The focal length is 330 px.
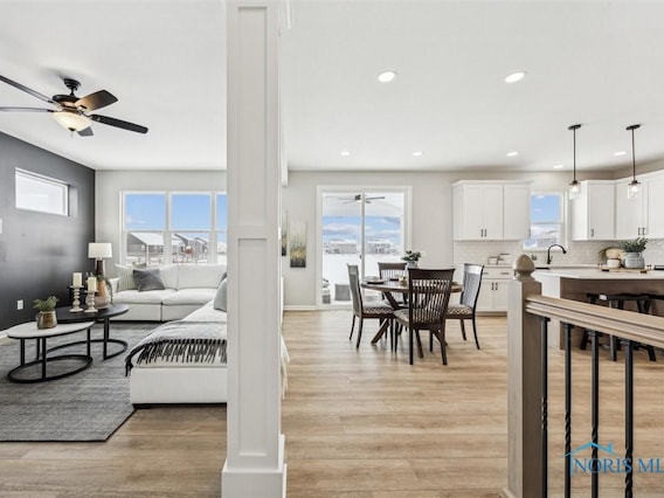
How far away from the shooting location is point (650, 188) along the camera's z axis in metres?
5.39

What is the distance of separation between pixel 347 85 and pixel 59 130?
3.64m

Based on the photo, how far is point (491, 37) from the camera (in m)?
2.26

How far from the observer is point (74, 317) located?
117 inches

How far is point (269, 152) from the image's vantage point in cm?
142

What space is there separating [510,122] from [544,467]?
355 centimetres

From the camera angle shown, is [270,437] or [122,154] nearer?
[270,437]

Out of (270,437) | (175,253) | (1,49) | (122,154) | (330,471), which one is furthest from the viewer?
(175,253)

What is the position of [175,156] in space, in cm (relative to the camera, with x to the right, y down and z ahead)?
(-243, -144, 507)

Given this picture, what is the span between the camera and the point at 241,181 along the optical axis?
1.42 metres

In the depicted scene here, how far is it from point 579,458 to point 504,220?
4.53 meters

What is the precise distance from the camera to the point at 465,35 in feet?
7.33

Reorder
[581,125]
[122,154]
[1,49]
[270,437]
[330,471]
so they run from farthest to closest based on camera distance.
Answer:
[122,154] → [581,125] → [1,49] → [330,471] → [270,437]

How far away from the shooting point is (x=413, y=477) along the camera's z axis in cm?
166

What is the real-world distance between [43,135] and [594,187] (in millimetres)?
8329

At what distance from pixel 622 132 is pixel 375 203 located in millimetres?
3401

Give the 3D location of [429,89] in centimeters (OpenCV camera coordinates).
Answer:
(85, -141, 298)

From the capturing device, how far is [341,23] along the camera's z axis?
208 cm

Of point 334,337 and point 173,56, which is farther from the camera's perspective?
point 334,337

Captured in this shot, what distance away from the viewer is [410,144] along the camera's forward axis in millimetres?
4591

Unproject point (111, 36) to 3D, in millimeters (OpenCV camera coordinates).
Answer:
(-1500, -1440, 2205)

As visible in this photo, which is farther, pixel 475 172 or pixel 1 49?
pixel 475 172

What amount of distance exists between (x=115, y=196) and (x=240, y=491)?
6024 millimetres
